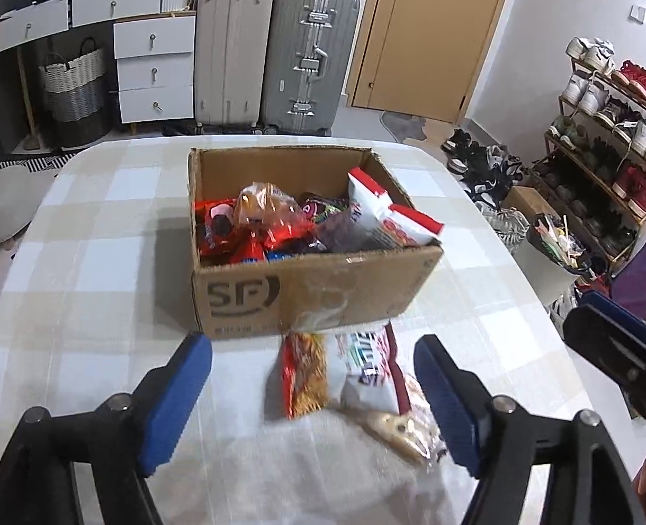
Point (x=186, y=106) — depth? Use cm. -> 121.9
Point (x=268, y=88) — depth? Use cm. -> 125.5
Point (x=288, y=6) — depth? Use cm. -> 98.6
